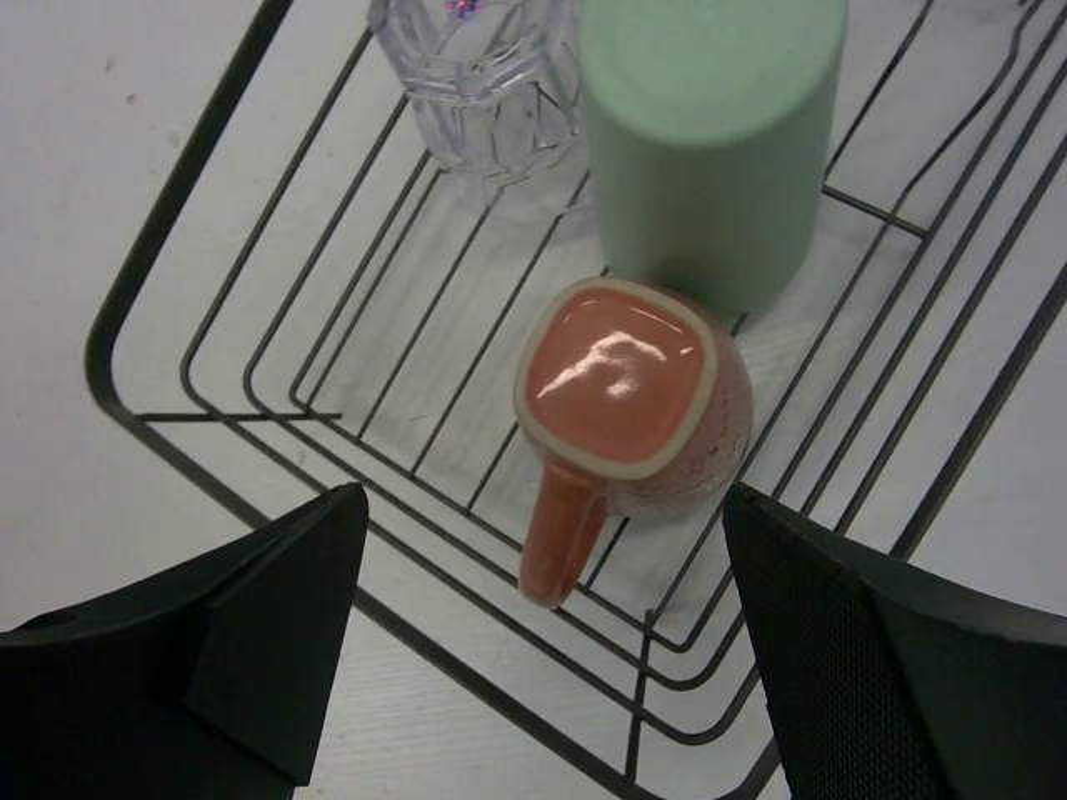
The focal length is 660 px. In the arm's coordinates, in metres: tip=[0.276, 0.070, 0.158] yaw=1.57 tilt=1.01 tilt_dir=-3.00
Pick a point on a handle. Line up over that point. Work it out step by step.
Handle: pixel (572, 507)
Spot straight below the gripper: (565, 489)
Offset right in the image ≈ 0.000 m
Offset up in the image ≈ -0.005 m
Image right, in the arm's axes = (cos(yaw), sin(yaw)) = (cos(1.57), sin(1.57)) = (0.001, 1.000)
Image up, in the arm's axes = (-sin(yaw), cos(yaw)) = (-1.000, 0.001)
Move = offset right * image right + offset up * image up = 0.000 * (0.001, 1.000) + (-0.005) * (-1.000, 0.001) = (0.005, 0.000) m
Goal = tip + move = (0.276, 0.070) + (0.005, 0.000) = (0.281, 0.070) m
Distance to move = sqrt(0.005^2 + 0.000^2) = 0.005 m
Lined up to begin with (within 0.02 m)? 0.005 < 0.02, so yes
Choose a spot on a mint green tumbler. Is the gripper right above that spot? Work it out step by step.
Mint green tumbler: pixel (706, 92)
Spot straight below the gripper: (565, 489)
Offset right in the image ≈ 0.039 m
Offset up in the image ≈ 0.086 m
Image right, in the arm's axes = (cos(yaw), sin(yaw)) = (cos(1.57), sin(1.57)) = (0.001, 1.000)
Image up, in the arm's axes = (-sin(yaw), cos(yaw)) = (-1.000, 0.001)
Move = offset right * image right + offset up * image up = 0.039 * (0.001, 1.000) + 0.086 * (-1.000, 0.001) = (-0.086, 0.039) m
Goal = tip + move = (0.276, 0.070) + (-0.086, 0.039) = (0.190, 0.109) m
Distance to move = sqrt((-0.086)^2 + 0.039^2) = 0.094 m
Lined up (within 0.02 m)? 0.094 >= 0.02, so no
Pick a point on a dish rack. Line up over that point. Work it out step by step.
Dish rack: pixel (369, 304)
Spot straight below the gripper: (565, 489)
Offset right in the image ≈ -0.121 m
Offset up in the image ≈ 0.091 m
Image right, in the arm's axes = (cos(yaw), sin(yaw)) = (cos(1.57), sin(1.57)) = (0.001, 1.000)
Image up, in the arm's axes = (-sin(yaw), cos(yaw)) = (-1.000, 0.001)
Move = offset right * image right + offset up * image up = -0.121 * (0.001, 1.000) + 0.091 * (-1.000, 0.001) = (-0.091, -0.121) m
Goal = tip + move = (0.276, 0.070) + (-0.091, -0.121) = (0.185, -0.051) m
Distance to move = sqrt((-0.091)^2 + (-0.121)^2) = 0.151 m
Lined up to begin with (within 0.02 m)? 0.151 >= 0.02, so no
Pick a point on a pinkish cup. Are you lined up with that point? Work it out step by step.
Pinkish cup: pixel (631, 382)
Spot straight below the gripper: (565, 489)
Offset right in the image ≈ 0.019 m
Offset up in the image ≈ 0.027 m
Image right, in the arm's axes = (cos(yaw), sin(yaw)) = (cos(1.57), sin(1.57)) = (0.001, 1.000)
Image up, in the arm's axes = (-sin(yaw), cos(yaw)) = (-1.000, 0.001)
Move = offset right * image right + offset up * image up = 0.019 * (0.001, 1.000) + 0.027 * (-1.000, 0.001) = (-0.027, 0.019) m
Goal = tip + move = (0.276, 0.070) + (-0.027, 0.019) = (0.249, 0.089) m
Distance to move = sqrt((-0.027)^2 + 0.019^2) = 0.033 m
Lined up (within 0.02 m)? 0.033 >= 0.02, so no
